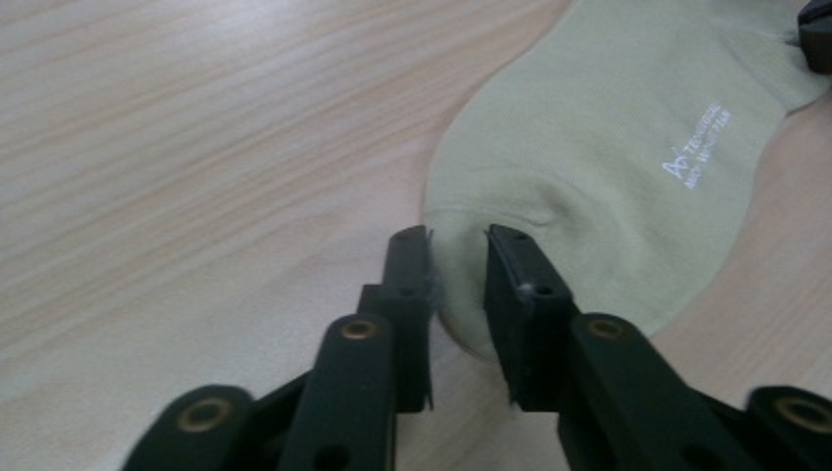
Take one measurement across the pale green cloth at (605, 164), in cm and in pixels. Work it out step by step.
Real span ≈ 9.2 cm
Endpoints: (481, 90), (732, 240)
Span in the image = √((732 - 481)² + (240 - 90)²) = 292 px
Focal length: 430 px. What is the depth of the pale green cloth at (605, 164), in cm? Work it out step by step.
Depth = focal length · real span / span in the image = 430 · 9.2 / 292 = 13.5 cm
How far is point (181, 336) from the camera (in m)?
0.103
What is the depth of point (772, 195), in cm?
14.2
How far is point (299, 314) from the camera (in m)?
0.108
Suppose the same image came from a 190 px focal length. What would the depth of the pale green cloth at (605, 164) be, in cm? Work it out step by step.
Depth = focal length · real span / span in the image = 190 · 9.2 / 292 = 6.0 cm
